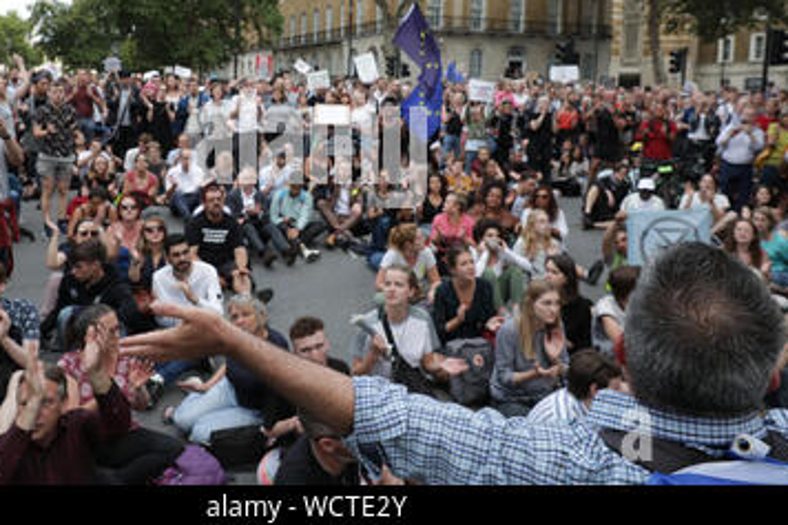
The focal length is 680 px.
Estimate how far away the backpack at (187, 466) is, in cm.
373.2
